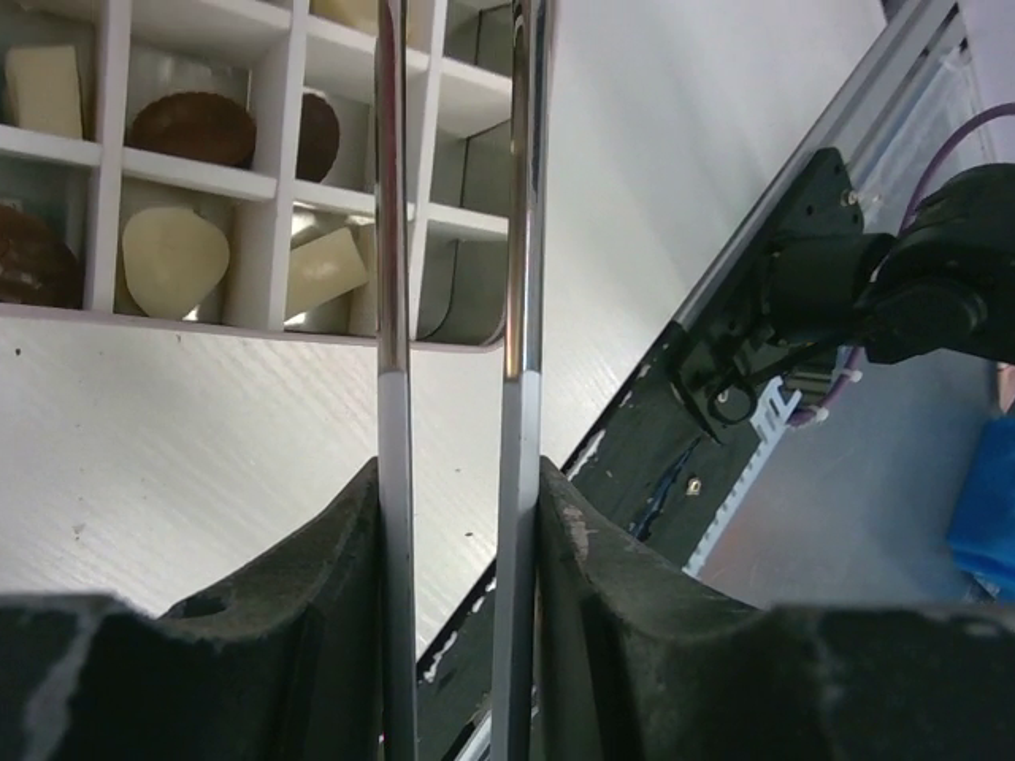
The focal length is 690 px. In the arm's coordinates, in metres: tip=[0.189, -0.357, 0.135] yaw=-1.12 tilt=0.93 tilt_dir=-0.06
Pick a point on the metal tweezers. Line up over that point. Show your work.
Metal tweezers: pixel (520, 395)
Where the gripper would land: (274, 404)
Error right in the image ≈ -0.011 m (as if seen from straight overhead; perspective puts the point's pixel right of the landing spot)
Error up in the image ≈ 0.021 m
Image right, in the arm's axes = (cos(yaw), sin(yaw)) = (cos(-1.12), sin(-1.12)) = (0.436, -0.900)
Image up, in the arm's axes = (-sin(yaw), cos(yaw)) = (0.900, 0.436)
Move = error right × image right + error up × image up = -0.011 × (0.436, -0.900) + 0.021 × (0.900, 0.436) = (0.014, 0.019) m
Goal = tip + move = (0.189, -0.357) + (0.014, 0.019) = (0.203, -0.338) m
Length of the move = √(0.014² + 0.019²) = 0.024 m
Already lined up (within 0.02 m)? 0.024 ≥ 0.02, so no
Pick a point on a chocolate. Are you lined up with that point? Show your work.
Chocolate: pixel (194, 126)
Where the gripper would land: (274, 404)
Error right in the image ≈ -0.031 m
Error up in the image ≈ 0.090 m
Image right, in the arm's axes = (cos(yaw), sin(yaw)) = (cos(-1.12), sin(-1.12)) = (0.436, -0.900)
Image up, in the arm's axes = (-sin(yaw), cos(yaw)) = (0.900, 0.436)
Move = error right × image right + error up × image up = -0.031 × (0.436, -0.900) + 0.090 × (0.900, 0.436) = (0.067, 0.067) m
Goal = tip + move = (0.189, -0.357) + (0.067, 0.067) = (0.256, -0.290) m
Length of the move = √(0.067² + 0.067²) = 0.095 m
Lined up (within 0.02 m)? 0.095 ≥ 0.02, so no
